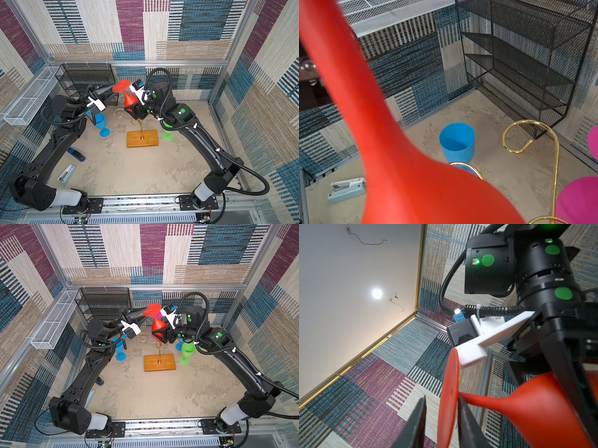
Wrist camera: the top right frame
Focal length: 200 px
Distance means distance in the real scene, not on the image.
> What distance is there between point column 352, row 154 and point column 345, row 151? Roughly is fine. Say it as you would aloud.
one inch
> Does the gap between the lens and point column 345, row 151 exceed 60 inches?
no
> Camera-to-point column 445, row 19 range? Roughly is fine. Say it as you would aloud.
twenty-eight inches
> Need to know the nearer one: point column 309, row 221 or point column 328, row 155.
point column 309, row 221
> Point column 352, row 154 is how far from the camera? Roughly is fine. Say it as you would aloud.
thirty inches
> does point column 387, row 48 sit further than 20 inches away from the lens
yes
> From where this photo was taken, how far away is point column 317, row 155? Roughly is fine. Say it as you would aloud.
twenty-seven inches
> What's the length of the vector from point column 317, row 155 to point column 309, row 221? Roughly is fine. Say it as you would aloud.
eight inches
